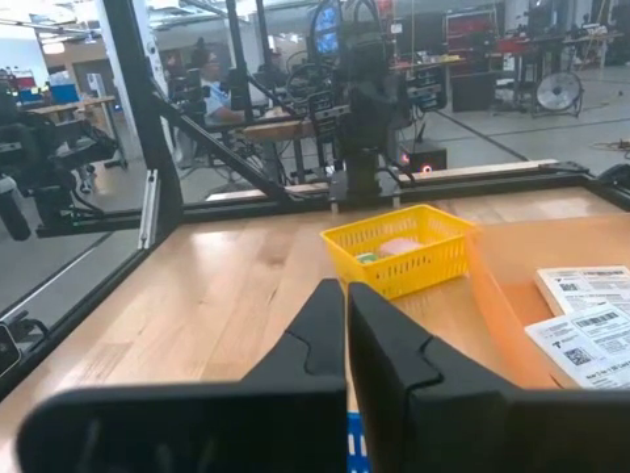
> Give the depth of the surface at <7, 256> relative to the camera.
Roughly 3.03 meters from the viewpoint.
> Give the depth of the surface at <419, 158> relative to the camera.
Roughly 2.73 meters from the viewpoint.
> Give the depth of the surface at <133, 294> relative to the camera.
Roughly 0.55 meters from the viewpoint.
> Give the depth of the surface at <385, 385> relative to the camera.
Roughly 0.07 meters from the viewpoint.
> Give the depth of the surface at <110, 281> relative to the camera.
Roughly 0.58 meters from the viewpoint.
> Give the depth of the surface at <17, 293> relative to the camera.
Roughly 2.42 meters from the viewpoint.
